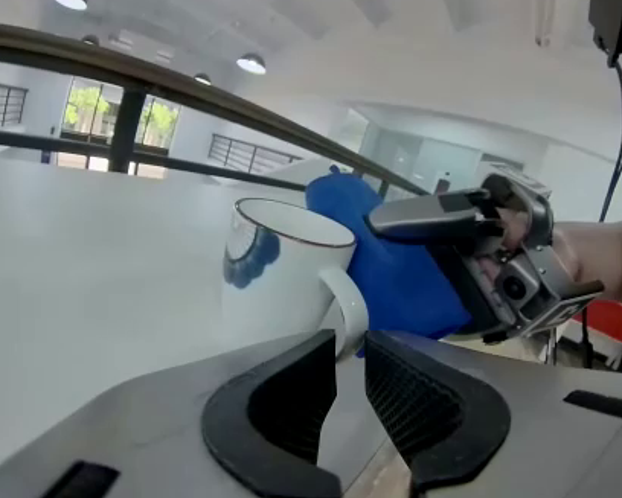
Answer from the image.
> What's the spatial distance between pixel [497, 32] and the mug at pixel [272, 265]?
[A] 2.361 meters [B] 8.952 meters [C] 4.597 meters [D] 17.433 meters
C
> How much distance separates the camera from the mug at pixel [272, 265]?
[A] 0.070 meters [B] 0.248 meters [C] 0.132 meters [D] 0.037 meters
C
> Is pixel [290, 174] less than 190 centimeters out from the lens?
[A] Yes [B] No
B
